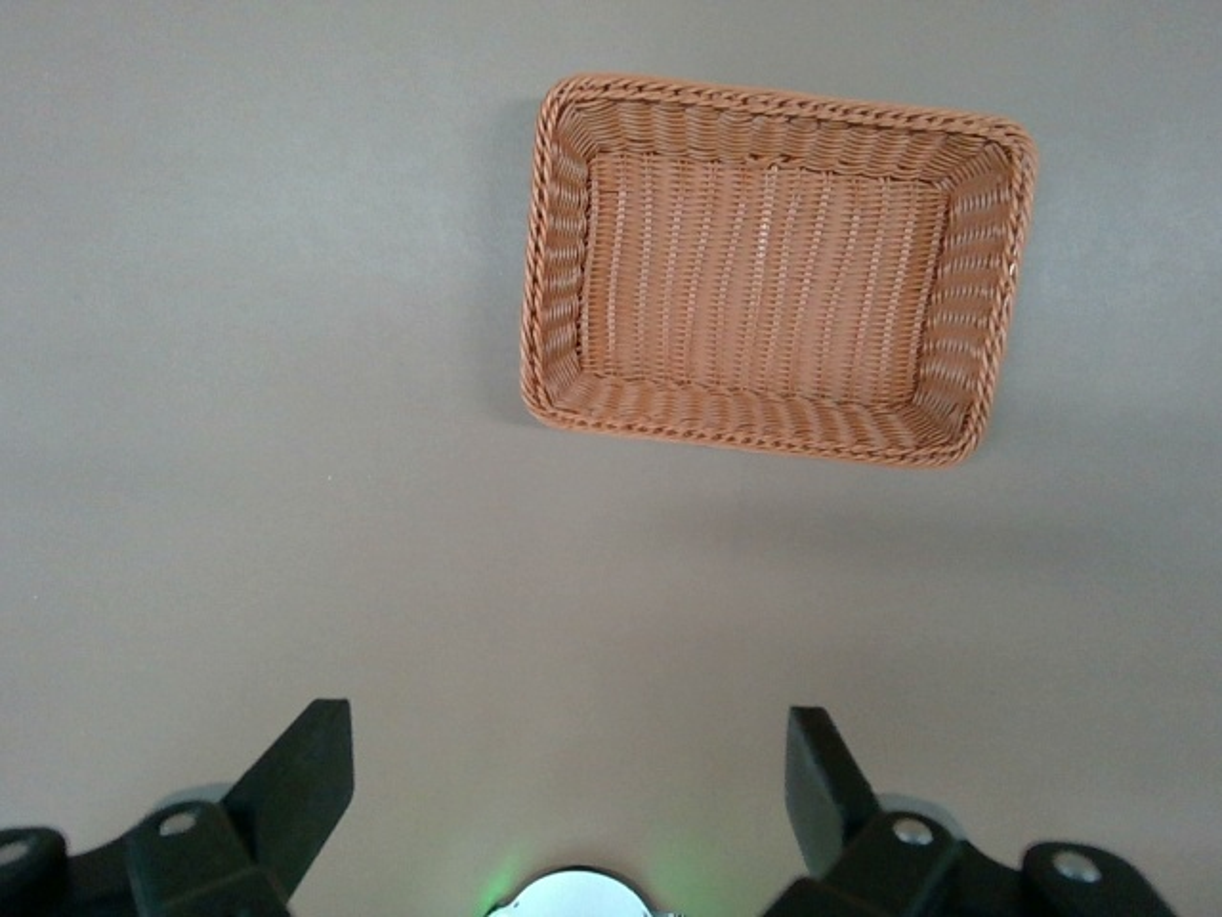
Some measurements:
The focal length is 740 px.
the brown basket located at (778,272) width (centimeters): 34.2
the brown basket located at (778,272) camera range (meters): 0.579
